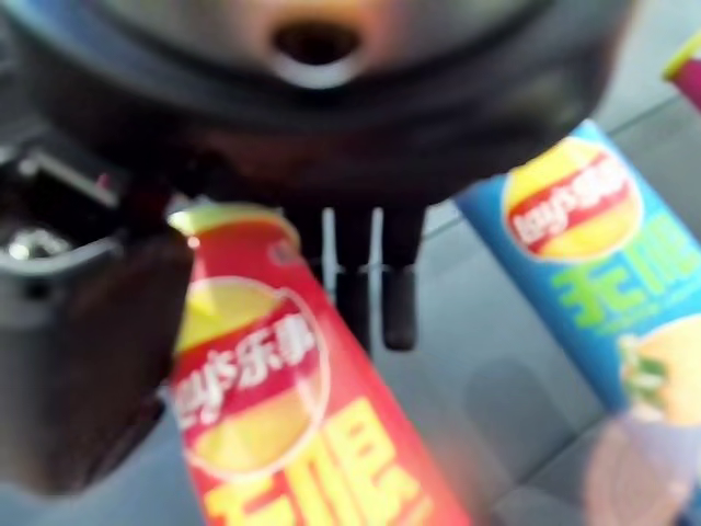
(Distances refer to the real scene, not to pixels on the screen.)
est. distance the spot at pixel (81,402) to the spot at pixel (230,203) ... 5.6 centimeters
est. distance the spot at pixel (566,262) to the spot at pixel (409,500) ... 10.9 centimeters
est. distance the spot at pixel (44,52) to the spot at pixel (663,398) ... 19.4 centimeters
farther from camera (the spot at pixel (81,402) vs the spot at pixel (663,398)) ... The spot at pixel (663,398)
